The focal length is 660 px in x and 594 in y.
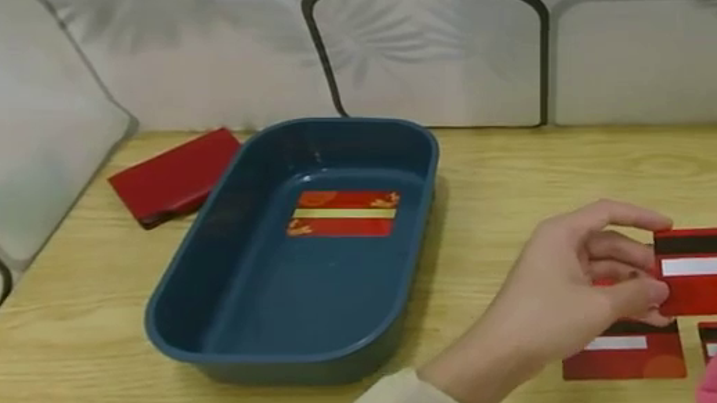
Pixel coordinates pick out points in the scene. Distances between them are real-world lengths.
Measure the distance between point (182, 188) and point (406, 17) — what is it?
251 mm

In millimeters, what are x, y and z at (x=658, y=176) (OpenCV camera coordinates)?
(263, -21, 558)

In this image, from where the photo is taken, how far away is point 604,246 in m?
0.374

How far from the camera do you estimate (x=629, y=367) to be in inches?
17.62

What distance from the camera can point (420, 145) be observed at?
0.574 m

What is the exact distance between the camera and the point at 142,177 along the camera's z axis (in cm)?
65.0

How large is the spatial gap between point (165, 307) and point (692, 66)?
0.440 m

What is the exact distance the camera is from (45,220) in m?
0.637

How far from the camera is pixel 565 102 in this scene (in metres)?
0.574

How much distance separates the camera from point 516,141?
0.619 metres

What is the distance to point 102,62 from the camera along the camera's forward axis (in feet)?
2.080

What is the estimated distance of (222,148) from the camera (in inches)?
26.27

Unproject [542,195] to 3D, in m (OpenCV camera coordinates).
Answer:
(0.156, -0.003, 0.566)

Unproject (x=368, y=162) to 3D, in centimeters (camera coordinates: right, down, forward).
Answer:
(0.9, -3.7, 58.7)
